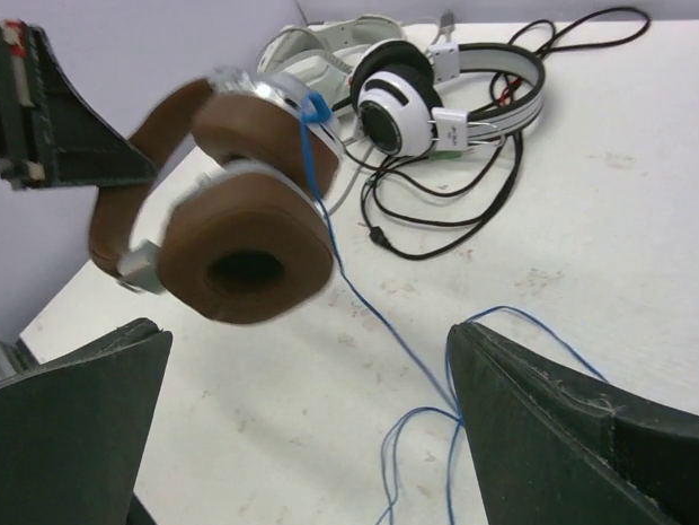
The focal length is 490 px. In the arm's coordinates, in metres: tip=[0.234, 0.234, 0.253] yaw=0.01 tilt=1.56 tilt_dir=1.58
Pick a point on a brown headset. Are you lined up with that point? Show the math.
Brown headset: at (244, 259)
Going straight down, the gripper lands at: (473, 515)
Offset right in the picture ≈ -0.051 m
Offset up in the picture ≈ 0.075 m
Picture right, in the arm's axes = (cos(yaw), sin(yaw)) = (cos(0.01), sin(0.01)) = (1.000, 0.010)
Picture up, in the arm's axes = (-sin(yaw), cos(yaw)) = (-0.010, 1.000)
Move = offset right × picture right + offset up × picture up = -0.051 × (1.000, 0.010) + 0.075 × (-0.010, 1.000) = (-0.052, 0.074) m
Goal = tip + move = (0.234, 0.234) + (-0.052, 0.074) = (0.182, 0.308) m
Distance to move = √((-0.052)² + 0.074²) = 0.090 m
Lined up (within 0.02 m)? 0.090 ≥ 0.02, so no
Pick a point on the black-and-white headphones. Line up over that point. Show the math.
Black-and-white headphones: at (409, 127)
Going straight down, the gripper lands at: (473, 515)
Offset right in the picture ≈ 0.019 m, after correcting for the viewing angle (in raw pixels, the point is left of the landing spot)
Offset up in the picture ≈ 0.343 m
Picture right, in the arm's axes = (cos(yaw), sin(yaw)) = (cos(0.01), sin(0.01)) = (1.000, 0.010)
Picture up, in the arm's axes = (-sin(yaw), cos(yaw)) = (-0.010, 1.000)
Move = offset right × picture right + offset up × picture up = 0.019 × (1.000, 0.010) + 0.343 × (-0.010, 1.000) = (0.016, 0.343) m
Goal = tip + move = (0.234, 0.234) + (0.016, 0.343) = (0.250, 0.577) m
Distance to move = √(0.016² + 0.343²) = 0.343 m
Lined up to begin with (within 0.02 m)? 0.343 ≥ 0.02, so no
